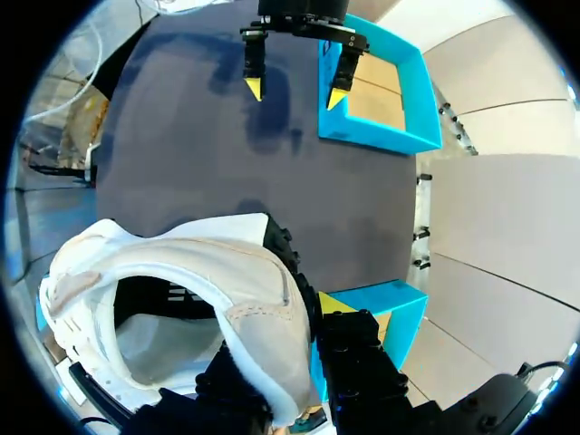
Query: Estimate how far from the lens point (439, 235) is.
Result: 1315 mm
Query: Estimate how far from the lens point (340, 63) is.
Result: 151 mm
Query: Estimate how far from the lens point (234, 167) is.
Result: 395 mm
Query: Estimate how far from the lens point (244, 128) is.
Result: 387 mm
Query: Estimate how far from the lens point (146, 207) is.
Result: 349 mm
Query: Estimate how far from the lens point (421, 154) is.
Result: 1457 mm
